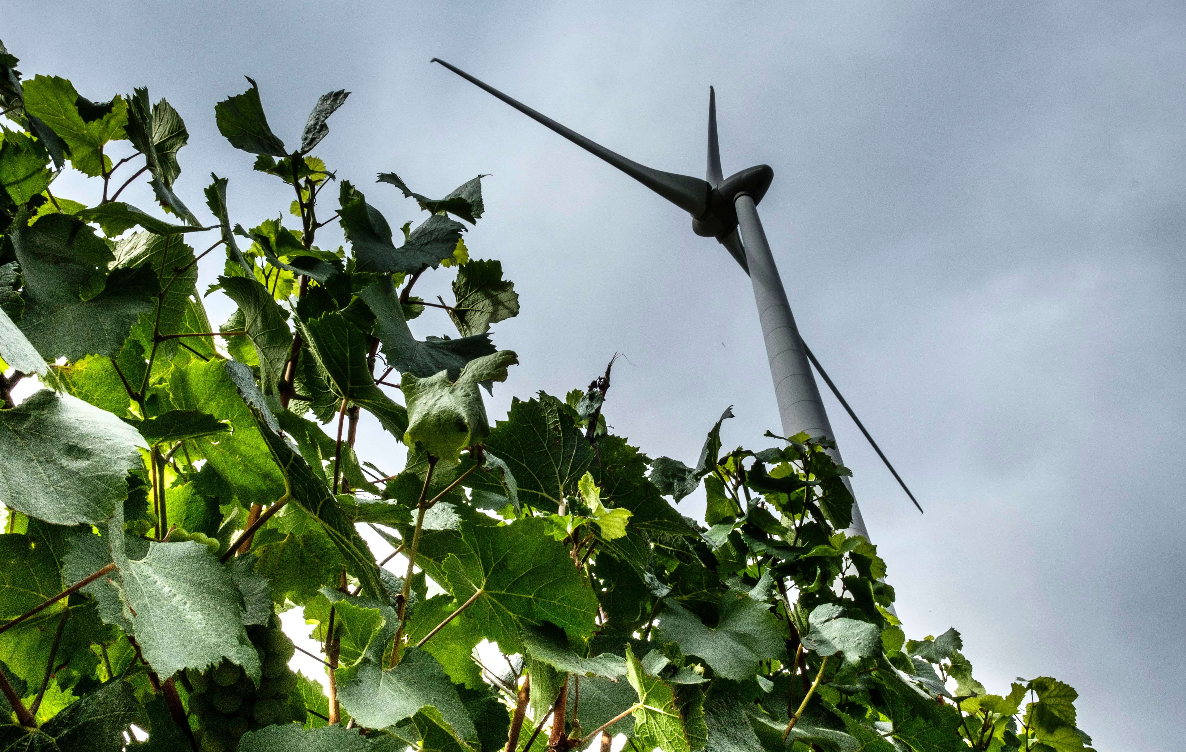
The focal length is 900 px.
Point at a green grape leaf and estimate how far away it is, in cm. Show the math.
Location: (310, 488)
Edge pixels: (227, 364), (381, 597)
Apparent span = √((381 - 227)² + (597 - 364)²) = 279 px
Real span ≈ 15.0 cm
Distance from the camera = focal length · real span / apparent span = 900 · 15.0 / 279 = 48.4 cm
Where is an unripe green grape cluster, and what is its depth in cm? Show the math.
Location: (241, 694)
Edge pixels: (197, 738), (294, 647)
Apparent span = √((294 - 197)² + (738 - 647)²) = 133 px
Real span ≈ 7.0 cm
Distance from the camera = focal length · real span / apparent span = 900 · 7.0 / 133 = 47.4 cm
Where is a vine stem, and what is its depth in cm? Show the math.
Location: (412, 559)
Edge pixels: (393, 665), (431, 454)
Apparent span = √((431 - 393)² + (665 - 454)²) = 214 px
Real span ≈ 11.8 cm
Distance from the camera = focal length · real span / apparent span = 900 · 11.8 / 214 = 49.6 cm
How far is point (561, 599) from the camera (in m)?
0.507
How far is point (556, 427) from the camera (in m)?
0.568
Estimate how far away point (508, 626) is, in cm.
52.0
